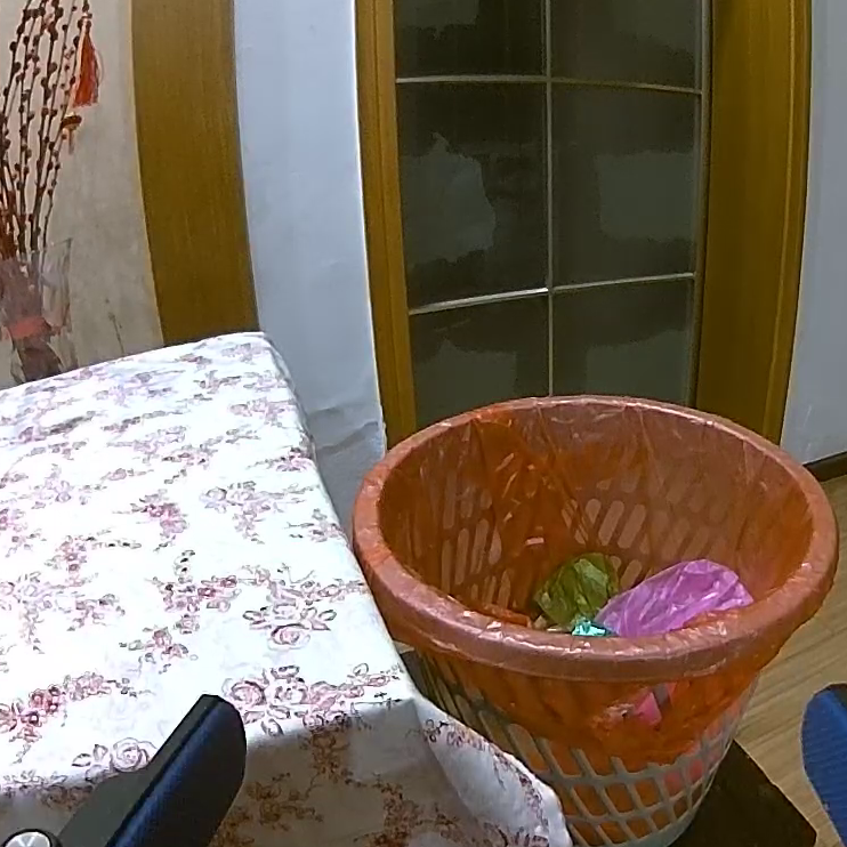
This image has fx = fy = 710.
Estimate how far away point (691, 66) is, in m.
1.511
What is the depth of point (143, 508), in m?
0.382
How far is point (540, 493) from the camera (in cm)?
54.2
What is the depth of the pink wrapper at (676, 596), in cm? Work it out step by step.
Physical span ≈ 10.4 cm
Edge pixels: (598, 623), (736, 576)
Span in pixels = sqrt((736 - 598)^2 + (623 - 576)^2) = 146 px
Depth = focal length * physical span / span in pixels = 710 * 10.4 / 146 = 50.6 cm
